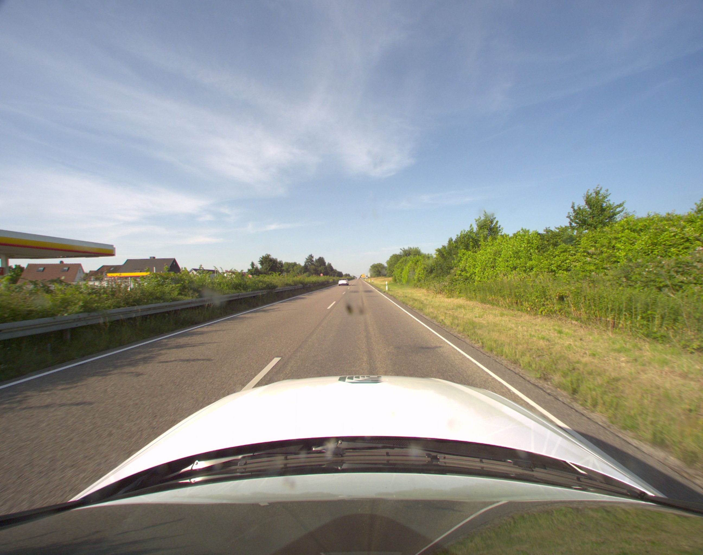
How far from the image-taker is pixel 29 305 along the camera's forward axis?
5179 mm

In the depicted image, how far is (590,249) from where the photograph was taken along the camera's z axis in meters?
12.7

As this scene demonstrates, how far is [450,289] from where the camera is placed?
19.9m

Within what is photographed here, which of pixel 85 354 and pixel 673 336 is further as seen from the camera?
pixel 673 336

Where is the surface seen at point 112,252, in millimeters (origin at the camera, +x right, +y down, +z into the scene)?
(-24044, -2288, 25970)

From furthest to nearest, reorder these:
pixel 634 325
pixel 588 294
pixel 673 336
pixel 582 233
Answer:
pixel 582 233 → pixel 588 294 → pixel 634 325 → pixel 673 336

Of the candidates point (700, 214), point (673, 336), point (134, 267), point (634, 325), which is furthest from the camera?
point (134, 267)

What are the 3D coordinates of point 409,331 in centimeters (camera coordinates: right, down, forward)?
(152, 155, 750)

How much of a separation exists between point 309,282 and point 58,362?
29.3 m

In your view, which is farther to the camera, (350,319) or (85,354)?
(350,319)

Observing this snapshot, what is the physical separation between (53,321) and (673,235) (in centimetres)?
1934

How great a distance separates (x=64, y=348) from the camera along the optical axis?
17.9 feet

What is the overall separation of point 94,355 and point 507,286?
48.5 ft

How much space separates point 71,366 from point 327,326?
5518 mm

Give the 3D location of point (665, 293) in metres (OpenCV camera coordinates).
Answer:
(7.84, 0.45, 6.67)

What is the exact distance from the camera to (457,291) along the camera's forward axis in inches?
743

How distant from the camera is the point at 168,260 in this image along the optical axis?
68.7m

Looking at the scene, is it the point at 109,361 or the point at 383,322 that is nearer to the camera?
the point at 109,361

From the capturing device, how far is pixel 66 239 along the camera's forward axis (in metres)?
22.0

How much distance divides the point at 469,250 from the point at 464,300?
6.56 m

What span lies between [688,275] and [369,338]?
29.6 ft

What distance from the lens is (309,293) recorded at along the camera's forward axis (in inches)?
1049

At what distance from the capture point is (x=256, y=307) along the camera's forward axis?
551 inches
